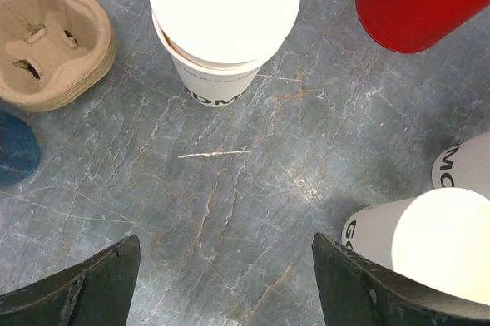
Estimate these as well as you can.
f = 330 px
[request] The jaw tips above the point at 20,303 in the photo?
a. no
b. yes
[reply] b. yes
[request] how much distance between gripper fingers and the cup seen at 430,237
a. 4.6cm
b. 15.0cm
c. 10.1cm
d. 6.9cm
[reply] b. 15.0cm
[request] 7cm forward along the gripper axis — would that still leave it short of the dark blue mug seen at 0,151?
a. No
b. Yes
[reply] b. Yes
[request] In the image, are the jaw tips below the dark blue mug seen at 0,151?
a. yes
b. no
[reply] a. yes
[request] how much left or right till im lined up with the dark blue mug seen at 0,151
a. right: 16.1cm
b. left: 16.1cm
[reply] b. left: 16.1cm
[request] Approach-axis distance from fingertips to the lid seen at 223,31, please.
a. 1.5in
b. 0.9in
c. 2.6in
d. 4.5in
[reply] d. 4.5in
